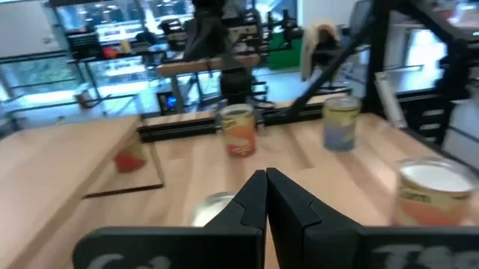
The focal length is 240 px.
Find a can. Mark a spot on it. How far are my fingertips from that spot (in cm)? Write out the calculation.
Where the fingertips would meet: at (264, 179), depth ~ 11.0 cm
Can: at (236, 115), depth ~ 48.2 cm
Forward = object depth - fingertip depth = 48.2 - 11.0 = 37.2 cm
Right of the fingertips ~ -2.0 cm
Down from the fingertips ~ -6.1 cm
Distance = sqrt(forward**2 + right**2 + down**2) = sqrt(37.2**2 + (-2.0)**2 + (-6.1)**2) = 37.7 cm
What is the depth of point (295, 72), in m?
4.10
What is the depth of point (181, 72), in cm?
178.6
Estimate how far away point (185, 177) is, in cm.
47.9
